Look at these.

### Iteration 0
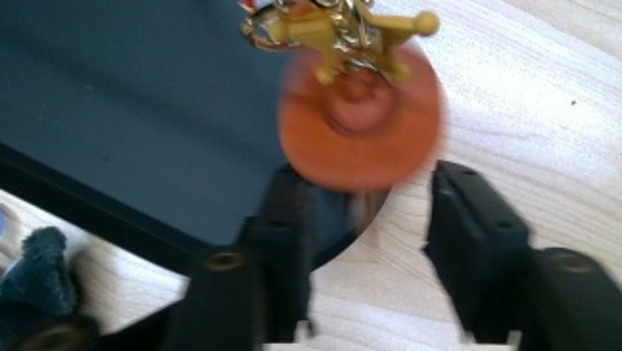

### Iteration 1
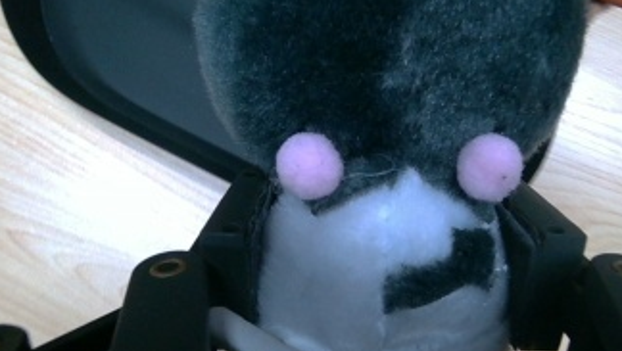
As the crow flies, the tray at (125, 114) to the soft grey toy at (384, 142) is 21.8 centimeters.
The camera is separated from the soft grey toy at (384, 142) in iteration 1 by 6.7 centimeters.
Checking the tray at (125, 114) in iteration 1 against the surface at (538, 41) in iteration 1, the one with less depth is the surface at (538, 41) in iteration 1.
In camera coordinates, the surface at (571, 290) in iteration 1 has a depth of 7.1 centimeters.
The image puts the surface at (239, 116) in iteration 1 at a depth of 7.0 centimeters.
